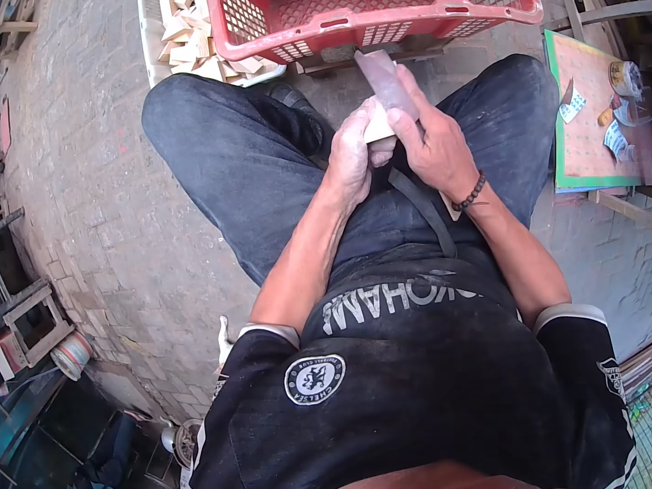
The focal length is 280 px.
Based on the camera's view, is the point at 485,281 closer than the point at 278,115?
Yes

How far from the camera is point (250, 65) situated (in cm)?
53.1

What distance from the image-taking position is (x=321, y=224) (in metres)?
0.327

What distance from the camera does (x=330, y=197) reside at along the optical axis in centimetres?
31.1

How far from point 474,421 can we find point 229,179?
0.338m

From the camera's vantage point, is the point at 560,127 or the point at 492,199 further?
the point at 560,127

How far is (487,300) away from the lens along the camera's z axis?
0.849 ft

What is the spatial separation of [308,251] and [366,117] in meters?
0.168

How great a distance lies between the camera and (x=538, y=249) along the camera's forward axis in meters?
0.281

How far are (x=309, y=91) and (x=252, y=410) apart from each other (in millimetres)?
716

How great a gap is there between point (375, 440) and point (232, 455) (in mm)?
112

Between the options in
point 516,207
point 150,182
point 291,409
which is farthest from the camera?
point 150,182

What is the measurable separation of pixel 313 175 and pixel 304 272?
12.8 centimetres

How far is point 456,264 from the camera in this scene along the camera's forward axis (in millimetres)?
306

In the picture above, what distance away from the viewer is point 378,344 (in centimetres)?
25.3

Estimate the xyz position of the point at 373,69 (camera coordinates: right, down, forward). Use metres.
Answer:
(0.048, -0.186, 0.256)

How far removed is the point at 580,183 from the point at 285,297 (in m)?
0.745

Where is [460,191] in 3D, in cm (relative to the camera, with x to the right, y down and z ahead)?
(14.8, -5.9, 28.3)

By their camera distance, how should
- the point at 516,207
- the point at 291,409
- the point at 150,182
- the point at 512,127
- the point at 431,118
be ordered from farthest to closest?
1. the point at 150,182
2. the point at 516,207
3. the point at 512,127
4. the point at 431,118
5. the point at 291,409

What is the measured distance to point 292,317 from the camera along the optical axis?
354mm

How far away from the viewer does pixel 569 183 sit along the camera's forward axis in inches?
19.23

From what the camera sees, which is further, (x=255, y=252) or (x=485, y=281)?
(x=255, y=252)

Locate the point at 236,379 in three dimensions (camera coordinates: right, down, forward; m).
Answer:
(-0.094, 0.139, 0.257)
